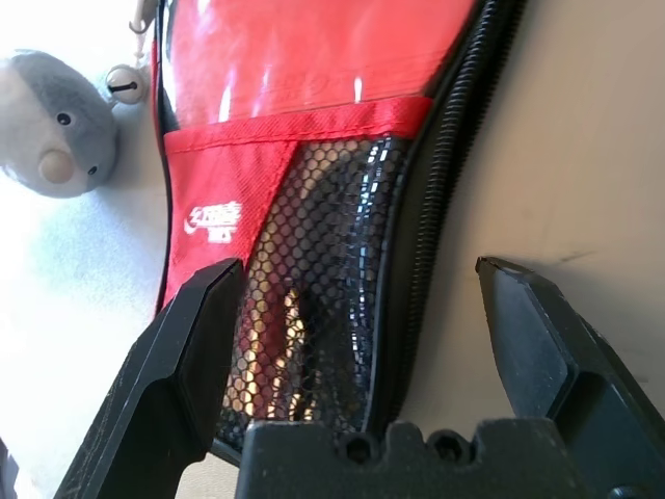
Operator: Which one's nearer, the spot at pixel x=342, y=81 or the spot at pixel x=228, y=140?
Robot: spot at pixel x=342, y=81
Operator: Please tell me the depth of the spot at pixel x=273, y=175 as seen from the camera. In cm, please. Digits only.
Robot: 14.5
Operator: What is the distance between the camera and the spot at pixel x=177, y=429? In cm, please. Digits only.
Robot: 8.1
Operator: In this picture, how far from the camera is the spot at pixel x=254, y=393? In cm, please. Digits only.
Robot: 14.3
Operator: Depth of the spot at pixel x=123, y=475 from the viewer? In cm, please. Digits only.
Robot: 6.4
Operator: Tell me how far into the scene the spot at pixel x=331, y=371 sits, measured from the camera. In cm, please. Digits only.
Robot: 12.9
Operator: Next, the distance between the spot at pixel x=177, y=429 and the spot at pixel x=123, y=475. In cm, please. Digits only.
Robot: 1.8
